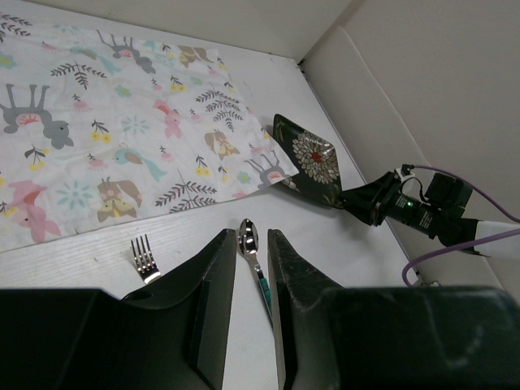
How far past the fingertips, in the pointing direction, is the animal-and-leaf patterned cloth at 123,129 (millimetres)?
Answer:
297 mm.
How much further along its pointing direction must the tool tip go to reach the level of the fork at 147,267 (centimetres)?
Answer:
10.6 cm.
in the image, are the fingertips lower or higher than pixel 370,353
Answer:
Higher.
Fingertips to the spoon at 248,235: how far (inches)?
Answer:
13.9 in.
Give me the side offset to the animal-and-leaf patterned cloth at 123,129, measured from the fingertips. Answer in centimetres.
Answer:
Left by 19.9 cm.
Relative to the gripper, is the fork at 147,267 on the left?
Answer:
Yes.
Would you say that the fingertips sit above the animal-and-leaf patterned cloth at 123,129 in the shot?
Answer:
No.
